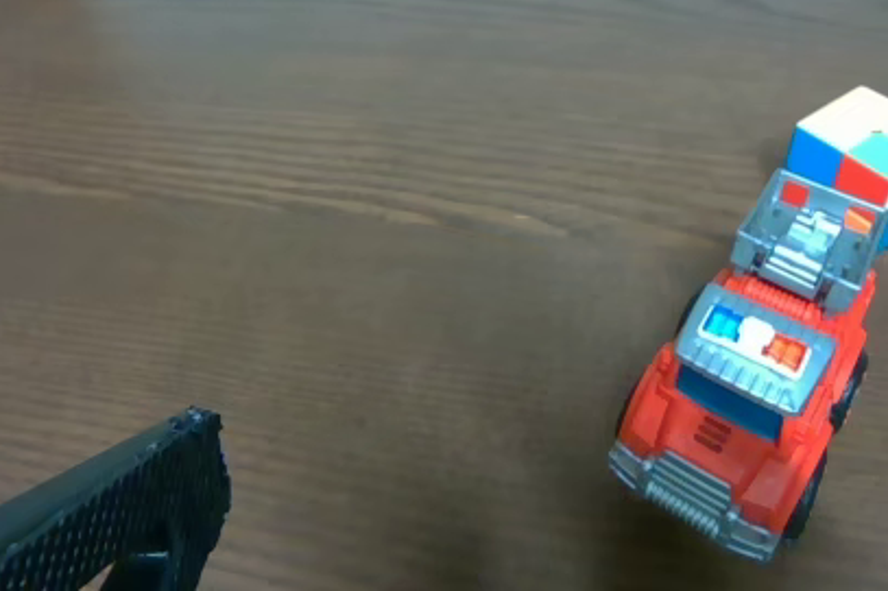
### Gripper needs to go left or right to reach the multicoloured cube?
right

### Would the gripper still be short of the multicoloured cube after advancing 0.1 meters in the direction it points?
yes

